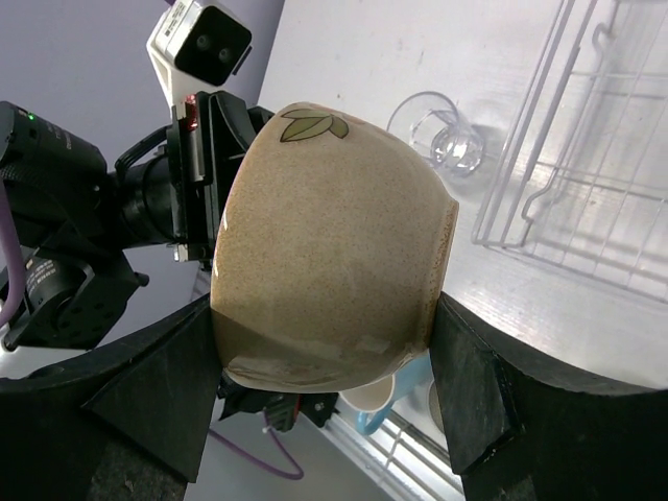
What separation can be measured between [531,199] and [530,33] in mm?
180

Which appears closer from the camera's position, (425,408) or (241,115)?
(241,115)

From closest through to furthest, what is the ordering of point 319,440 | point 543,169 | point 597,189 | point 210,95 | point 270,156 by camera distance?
point 270,156
point 210,95
point 597,189
point 543,169
point 319,440

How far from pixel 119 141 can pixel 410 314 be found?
63.4 centimetres

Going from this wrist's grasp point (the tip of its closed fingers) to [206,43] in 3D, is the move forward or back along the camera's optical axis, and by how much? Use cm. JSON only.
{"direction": "forward", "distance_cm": 8.9}

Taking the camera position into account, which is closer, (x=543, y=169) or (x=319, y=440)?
(x=543, y=169)

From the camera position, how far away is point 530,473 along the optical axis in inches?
2.67

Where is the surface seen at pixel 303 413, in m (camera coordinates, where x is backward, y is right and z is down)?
(-0.620, -0.059, 0.252)

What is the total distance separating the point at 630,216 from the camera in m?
0.377

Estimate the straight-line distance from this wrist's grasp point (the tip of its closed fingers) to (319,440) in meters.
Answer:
0.533

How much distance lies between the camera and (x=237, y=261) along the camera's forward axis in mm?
117

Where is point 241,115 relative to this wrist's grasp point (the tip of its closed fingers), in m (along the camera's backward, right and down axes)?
(-0.085, -0.052, -0.094)

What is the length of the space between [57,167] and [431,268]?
215mm

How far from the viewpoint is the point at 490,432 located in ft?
0.278

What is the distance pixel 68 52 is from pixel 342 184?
59.6cm

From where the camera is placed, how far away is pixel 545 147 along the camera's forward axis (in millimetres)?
425

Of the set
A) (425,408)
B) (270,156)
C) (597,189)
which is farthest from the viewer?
(425,408)

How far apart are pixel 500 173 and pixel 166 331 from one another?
425mm

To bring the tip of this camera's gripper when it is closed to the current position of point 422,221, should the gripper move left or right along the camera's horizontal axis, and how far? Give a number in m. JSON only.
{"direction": "right", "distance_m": 0.030}

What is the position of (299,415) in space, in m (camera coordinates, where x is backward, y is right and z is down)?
(-0.638, -0.068, 0.263)

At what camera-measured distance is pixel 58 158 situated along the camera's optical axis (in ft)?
0.735

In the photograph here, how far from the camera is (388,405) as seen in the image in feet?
1.441

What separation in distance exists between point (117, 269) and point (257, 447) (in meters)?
0.523

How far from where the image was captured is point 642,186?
372 mm

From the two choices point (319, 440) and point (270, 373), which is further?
point (319, 440)

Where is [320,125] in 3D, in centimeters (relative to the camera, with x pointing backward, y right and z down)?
(-13.0, -0.7, -3.9)

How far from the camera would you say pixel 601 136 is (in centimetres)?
39.3
